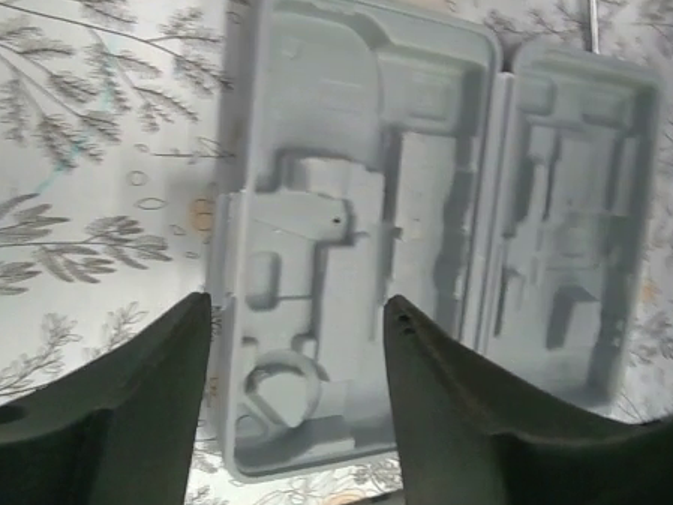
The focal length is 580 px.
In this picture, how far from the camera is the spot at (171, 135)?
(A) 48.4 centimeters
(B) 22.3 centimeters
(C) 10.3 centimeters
B
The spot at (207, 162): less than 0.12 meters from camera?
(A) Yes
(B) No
B
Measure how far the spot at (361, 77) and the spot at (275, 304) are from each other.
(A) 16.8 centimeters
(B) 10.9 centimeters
B
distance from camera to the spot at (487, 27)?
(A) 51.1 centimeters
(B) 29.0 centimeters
B
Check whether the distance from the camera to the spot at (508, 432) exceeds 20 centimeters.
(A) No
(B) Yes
A
